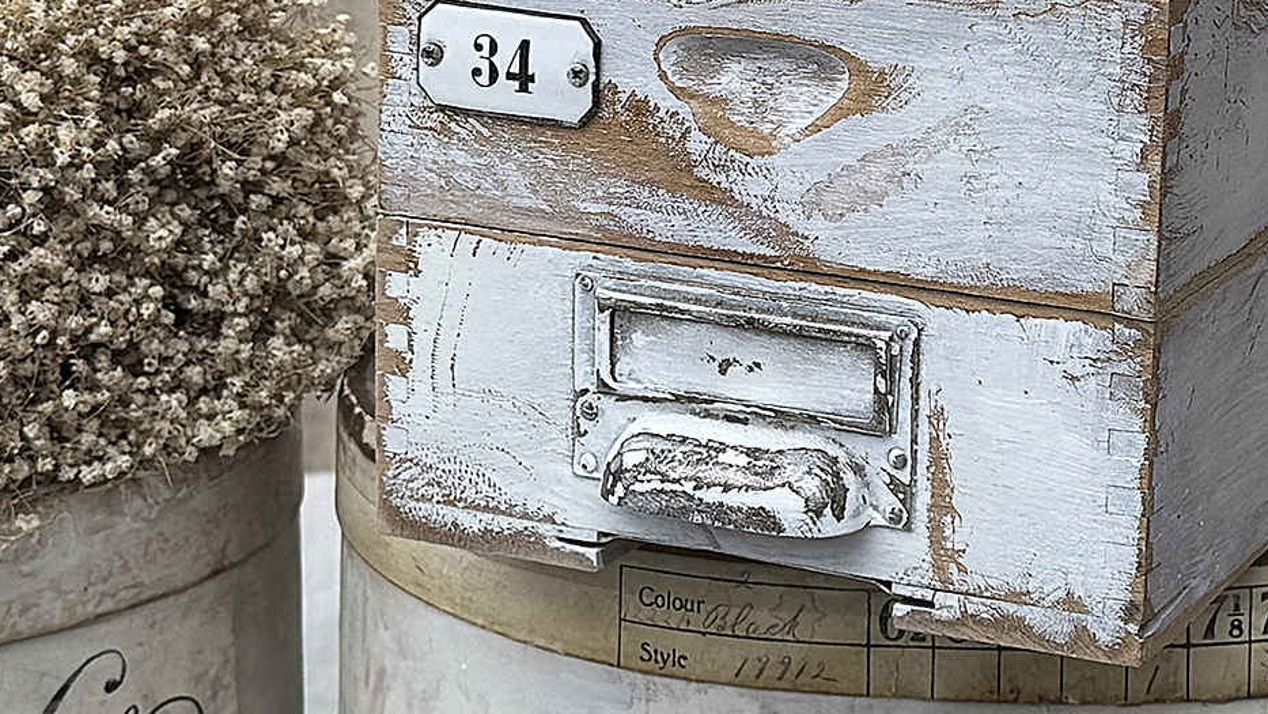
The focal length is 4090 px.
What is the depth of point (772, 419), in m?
1.06
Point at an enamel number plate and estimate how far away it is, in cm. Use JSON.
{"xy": [506, 64], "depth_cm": 106.6}
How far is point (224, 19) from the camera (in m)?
1.26
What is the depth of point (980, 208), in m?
1.03
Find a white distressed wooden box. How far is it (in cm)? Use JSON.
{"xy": [965, 187], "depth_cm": 103.4}
